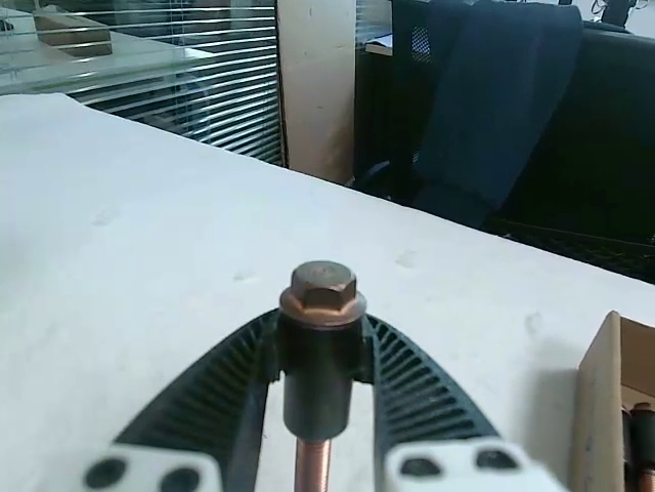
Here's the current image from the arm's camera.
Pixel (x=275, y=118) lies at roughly 1339 mm from the camera.
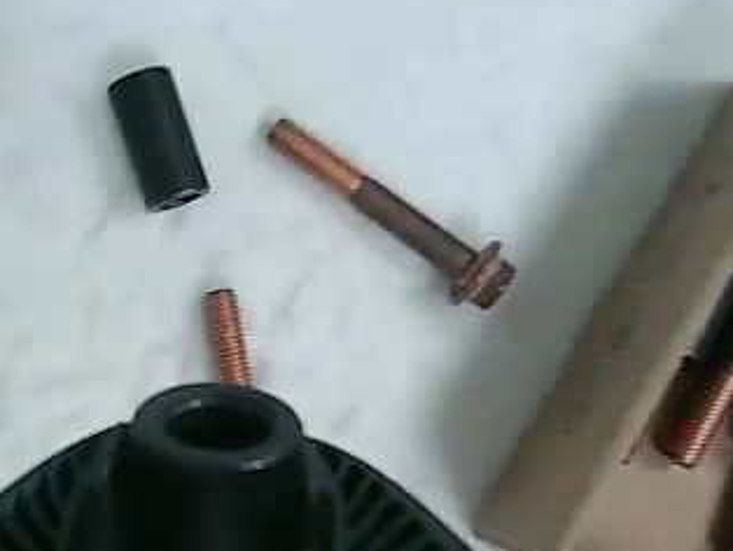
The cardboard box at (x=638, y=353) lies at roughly 258 mm from the camera.
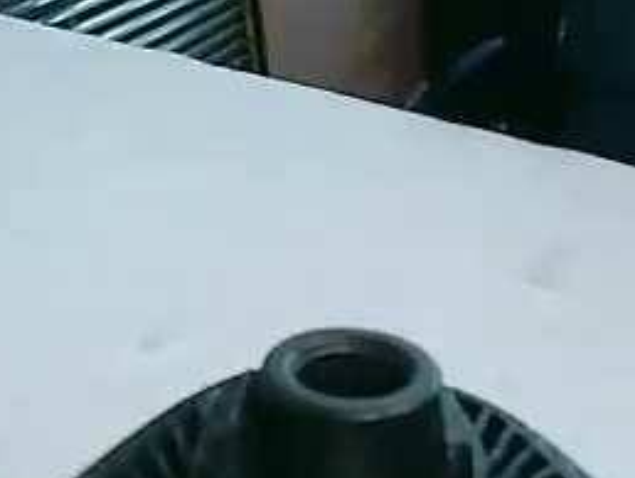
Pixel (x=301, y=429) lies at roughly 119 mm from the camera.
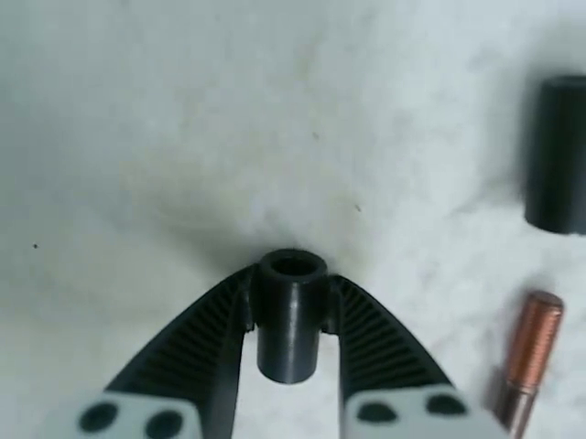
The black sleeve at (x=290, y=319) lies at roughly 111 mm from the camera.
